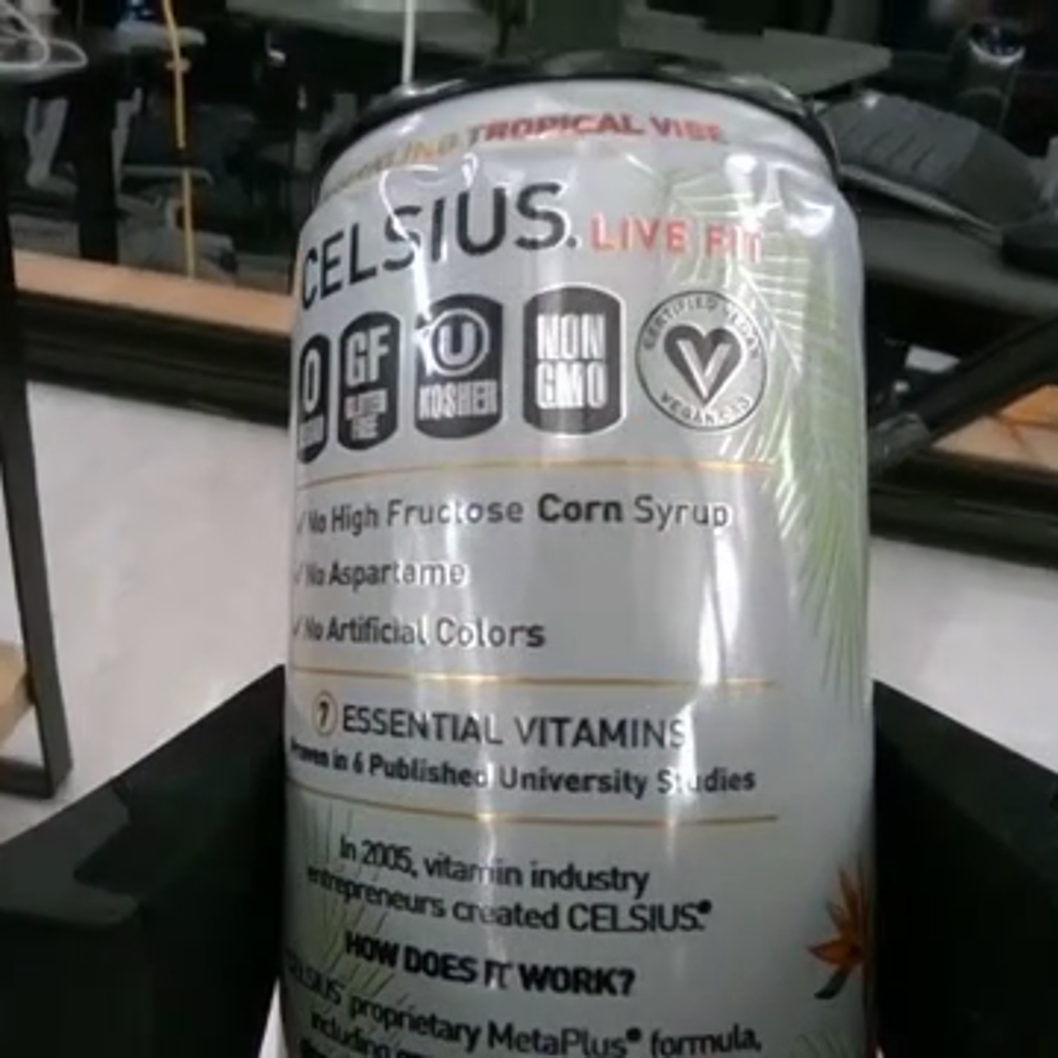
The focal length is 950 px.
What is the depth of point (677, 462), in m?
0.07
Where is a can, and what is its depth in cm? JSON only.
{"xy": [577, 665], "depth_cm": 7.2}
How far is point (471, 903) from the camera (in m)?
0.07
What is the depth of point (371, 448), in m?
0.08
